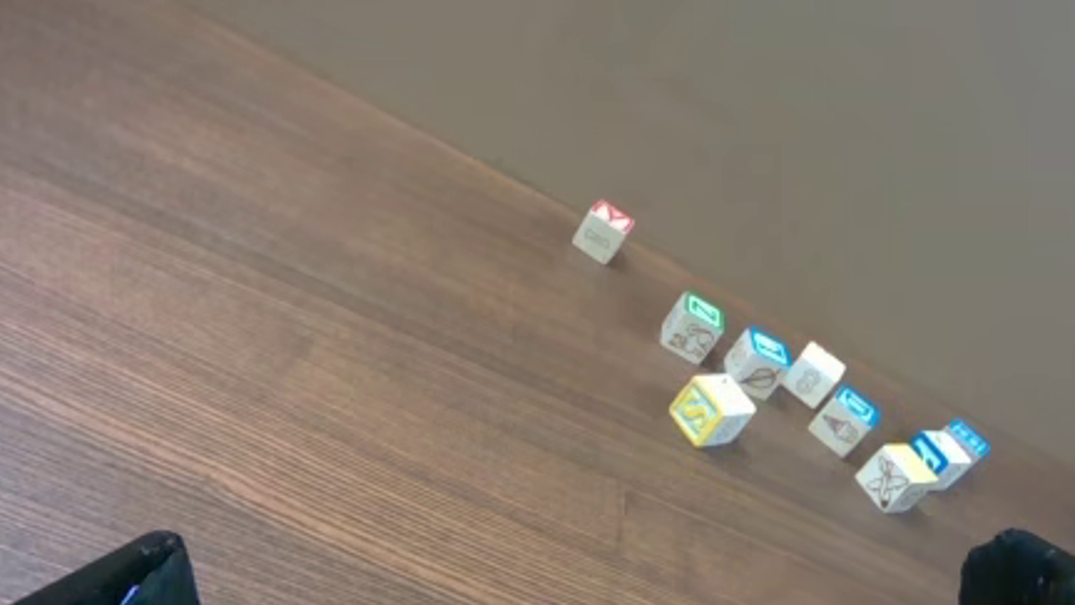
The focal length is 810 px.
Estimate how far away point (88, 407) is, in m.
0.278
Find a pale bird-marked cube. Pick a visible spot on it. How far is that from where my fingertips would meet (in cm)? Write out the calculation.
Where the fingertips would meet: at (588, 574), depth ≈ 9.5 cm
Pale bird-marked cube: at (894, 476), depth ≈ 49.2 cm
Forward = object depth - fingertip depth = 49.2 - 9.5 = 39.7 cm
Right of the fingertips ≈ 18.3 cm
Down from the fingertips ≈ 8.1 cm
Straight-line distance = √(forward² + right² + down²) = √(39.7² + 18.3² + 8.1²) = 44.5 cm
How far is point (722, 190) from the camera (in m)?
0.615
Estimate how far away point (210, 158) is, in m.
0.435
